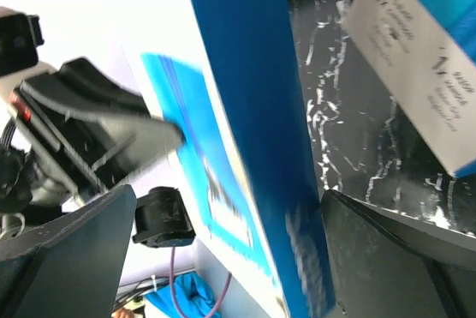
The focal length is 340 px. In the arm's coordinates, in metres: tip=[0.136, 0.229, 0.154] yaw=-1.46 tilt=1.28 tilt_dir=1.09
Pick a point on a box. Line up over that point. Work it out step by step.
Box: at (422, 21)
Spot straight below the gripper: (241, 195)
Gap right in the picture ≈ -0.002 m
Gap up in the picture ≈ 0.076 m
Picture right, in the arm's axes = (cos(yaw), sin(yaw)) = (cos(-1.46), sin(-1.46)) = (0.111, -0.994)
Picture up, in the arm's axes = (-sin(yaw), cos(yaw)) = (0.994, 0.111)
Move = gap right * picture right + gap up * picture up = -0.002 * (0.111, -0.994) + 0.076 * (0.994, 0.111) = (0.075, 0.010) m
Goal = tip + move = (0.136, 0.229) + (0.075, 0.010) = (0.211, 0.239) m
Distance to move = sqrt(0.075^2 + 0.010^2) = 0.076 m
Lined up before the move (within 0.02 m)? 0.076 >= 0.02, so no
